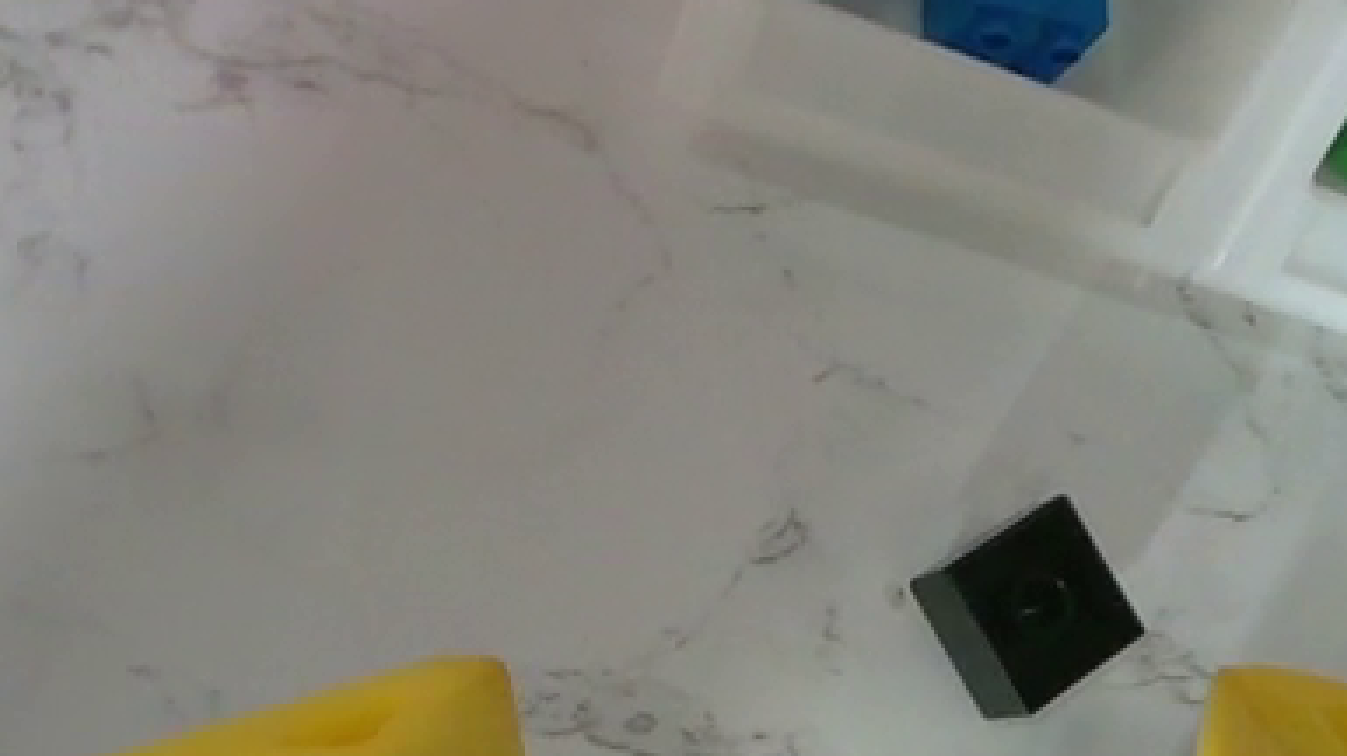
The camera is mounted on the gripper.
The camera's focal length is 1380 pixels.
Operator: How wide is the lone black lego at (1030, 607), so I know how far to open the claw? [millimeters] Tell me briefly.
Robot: The physical width of the lone black lego at (1030, 607) comes out to 36 millimeters.
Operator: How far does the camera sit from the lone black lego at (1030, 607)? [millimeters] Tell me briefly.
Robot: In camera coordinates, the lone black lego at (1030, 607) has a depth of 265 millimeters.
